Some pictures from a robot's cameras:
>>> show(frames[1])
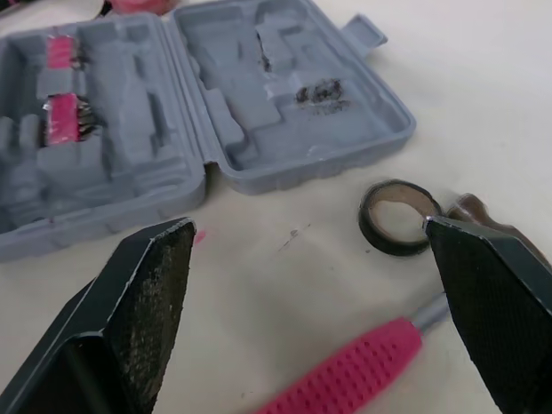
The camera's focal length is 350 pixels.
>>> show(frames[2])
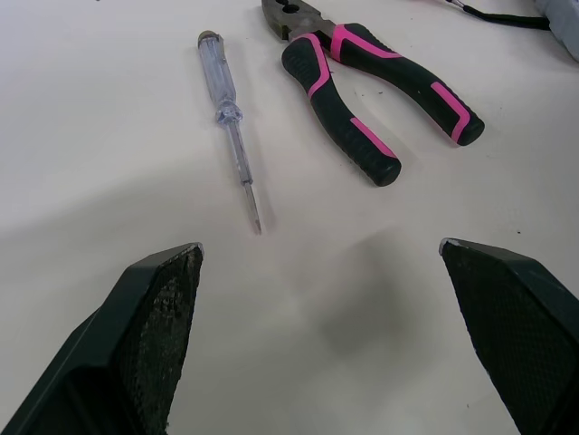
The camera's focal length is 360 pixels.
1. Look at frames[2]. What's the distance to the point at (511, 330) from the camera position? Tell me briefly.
I'd say 7.1cm.
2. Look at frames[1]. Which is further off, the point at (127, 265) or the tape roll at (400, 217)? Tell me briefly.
The tape roll at (400, 217), by depth.
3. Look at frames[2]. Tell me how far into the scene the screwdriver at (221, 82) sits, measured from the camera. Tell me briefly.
Depth: 16.3cm.
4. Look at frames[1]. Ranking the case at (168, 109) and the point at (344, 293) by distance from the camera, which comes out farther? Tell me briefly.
The case at (168, 109), it's more distant.
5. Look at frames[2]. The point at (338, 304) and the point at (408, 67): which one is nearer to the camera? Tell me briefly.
The point at (338, 304) is in front.
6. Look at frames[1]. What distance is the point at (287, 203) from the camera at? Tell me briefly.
19.0cm from the camera.
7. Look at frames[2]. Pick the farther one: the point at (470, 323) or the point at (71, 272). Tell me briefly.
Probably the point at (71, 272).
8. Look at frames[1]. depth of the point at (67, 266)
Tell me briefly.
Depth: 16.6cm.
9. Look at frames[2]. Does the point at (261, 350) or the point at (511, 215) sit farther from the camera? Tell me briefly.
The point at (511, 215).
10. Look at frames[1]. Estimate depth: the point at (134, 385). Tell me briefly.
Its depth is about 6.1cm.
